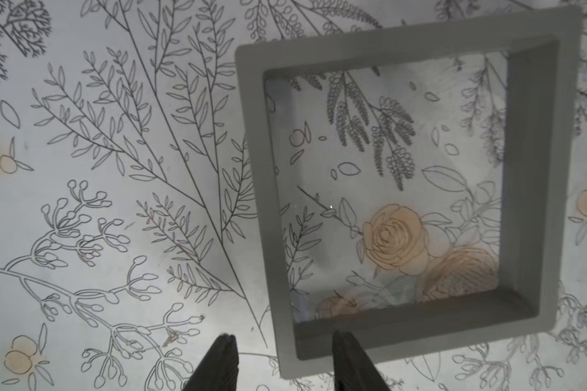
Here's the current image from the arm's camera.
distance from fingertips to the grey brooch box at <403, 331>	5.4 cm
